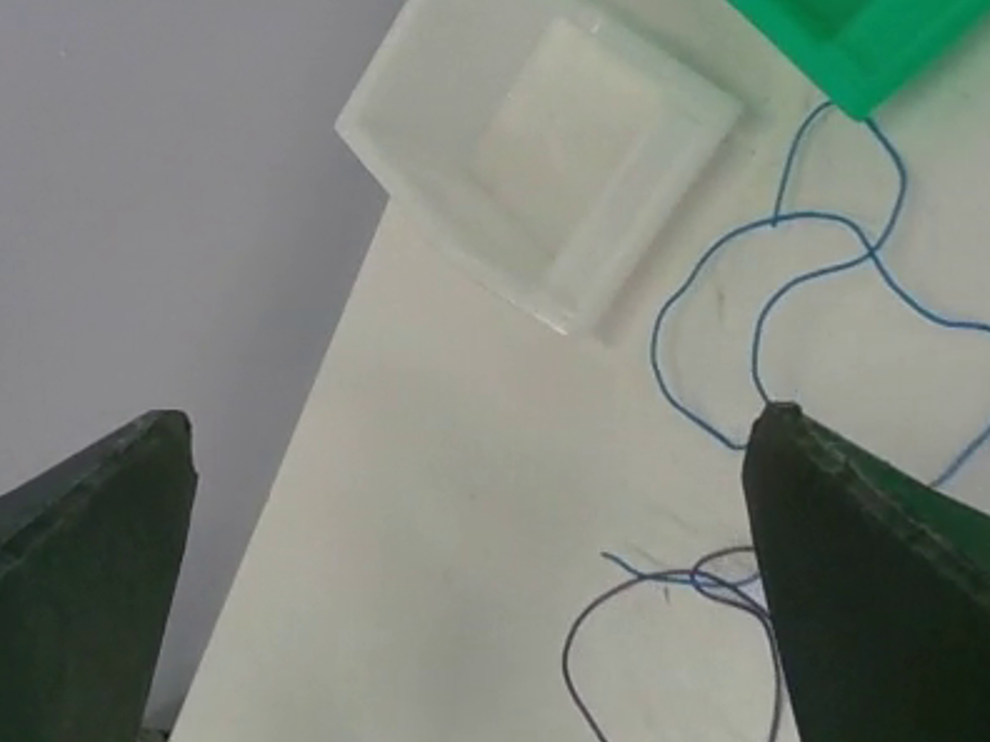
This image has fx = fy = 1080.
Q: Is the small white box near column 533, row 128's width under 60 mm? Reply YES or NO.
A: NO
